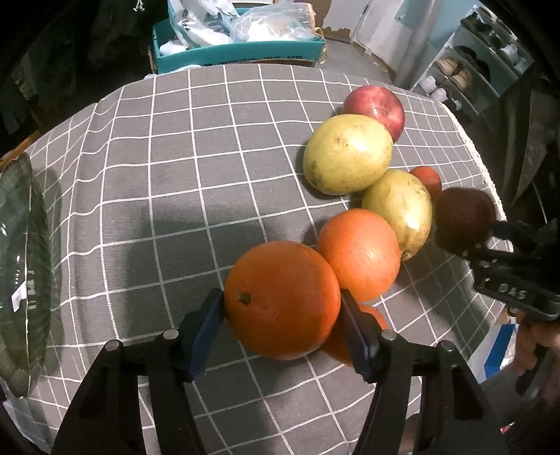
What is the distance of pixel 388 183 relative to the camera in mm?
150

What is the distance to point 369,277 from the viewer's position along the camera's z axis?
11.4cm

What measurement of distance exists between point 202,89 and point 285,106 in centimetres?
9.5

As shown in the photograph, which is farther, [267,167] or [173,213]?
[267,167]

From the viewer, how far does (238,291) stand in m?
0.098

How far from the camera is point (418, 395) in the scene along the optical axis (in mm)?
124

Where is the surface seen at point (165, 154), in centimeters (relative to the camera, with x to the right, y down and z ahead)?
(-9.7, -7.0, 15.7)

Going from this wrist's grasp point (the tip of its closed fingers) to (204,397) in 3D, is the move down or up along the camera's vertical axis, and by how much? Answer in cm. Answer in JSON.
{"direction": "down", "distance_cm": 7.3}

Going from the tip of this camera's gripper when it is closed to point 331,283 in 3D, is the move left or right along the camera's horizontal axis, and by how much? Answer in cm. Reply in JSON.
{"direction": "right", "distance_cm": 2.6}

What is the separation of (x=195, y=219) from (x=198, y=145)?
0.239 ft

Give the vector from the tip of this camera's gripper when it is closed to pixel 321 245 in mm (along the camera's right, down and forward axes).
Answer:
(27, -29, 1)

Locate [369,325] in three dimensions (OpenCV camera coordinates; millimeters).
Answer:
(38, 38, 79)

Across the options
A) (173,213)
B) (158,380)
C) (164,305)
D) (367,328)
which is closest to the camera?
(158,380)

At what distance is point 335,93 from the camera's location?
0.226m

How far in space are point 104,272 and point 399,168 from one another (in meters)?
0.315

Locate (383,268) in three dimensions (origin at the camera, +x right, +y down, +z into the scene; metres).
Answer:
(0.062, 0.019, 0.115)

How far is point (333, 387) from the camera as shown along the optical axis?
126 mm

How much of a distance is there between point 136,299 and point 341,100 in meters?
0.300

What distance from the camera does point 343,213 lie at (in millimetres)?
135

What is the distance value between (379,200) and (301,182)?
7.0 cm

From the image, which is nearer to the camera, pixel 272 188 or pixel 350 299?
pixel 350 299

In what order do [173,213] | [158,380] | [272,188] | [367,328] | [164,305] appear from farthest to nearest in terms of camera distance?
1. [272,188]
2. [173,213]
3. [164,305]
4. [367,328]
5. [158,380]

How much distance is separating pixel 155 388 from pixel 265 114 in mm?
232

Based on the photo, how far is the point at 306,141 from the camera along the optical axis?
202 millimetres

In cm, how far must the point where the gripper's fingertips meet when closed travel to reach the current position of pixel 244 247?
4.4

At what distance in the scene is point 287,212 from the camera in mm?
175

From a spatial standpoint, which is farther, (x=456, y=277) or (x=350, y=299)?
(x=456, y=277)
